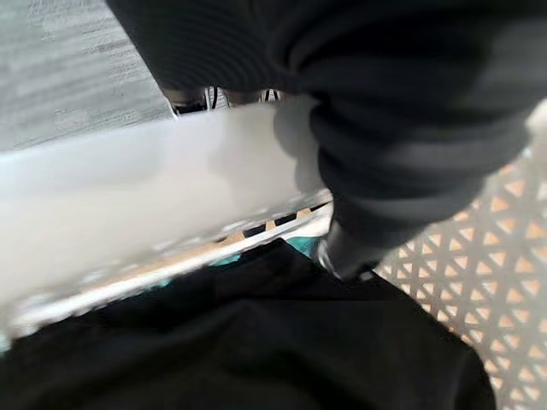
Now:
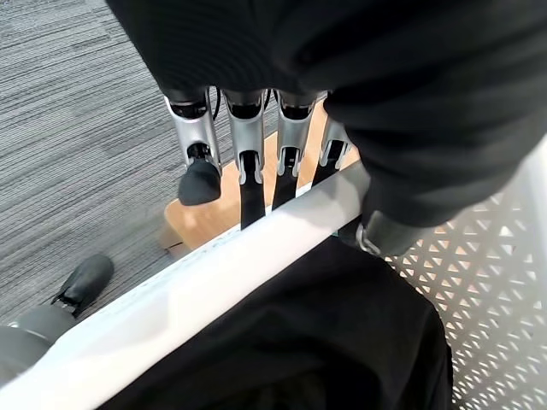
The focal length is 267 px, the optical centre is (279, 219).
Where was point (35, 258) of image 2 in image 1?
hidden
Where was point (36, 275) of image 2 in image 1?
hidden
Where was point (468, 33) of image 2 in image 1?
on the gripper
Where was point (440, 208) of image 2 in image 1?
on the gripper
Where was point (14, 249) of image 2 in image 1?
hidden
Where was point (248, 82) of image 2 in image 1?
on the gripper
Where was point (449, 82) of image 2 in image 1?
on the gripper
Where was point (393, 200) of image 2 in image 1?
on the gripper
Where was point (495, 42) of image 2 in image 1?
on the gripper
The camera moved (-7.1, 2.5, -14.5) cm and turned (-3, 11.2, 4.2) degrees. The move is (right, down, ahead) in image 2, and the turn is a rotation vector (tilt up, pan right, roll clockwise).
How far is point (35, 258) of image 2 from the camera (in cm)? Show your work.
Same point in image 1: hidden, so can't triangulate
Estimated depth ≈ 56.1 cm
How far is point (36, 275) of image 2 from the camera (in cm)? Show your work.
Same point in image 1: hidden, so can't triangulate
Estimated depth ≈ 55.8 cm
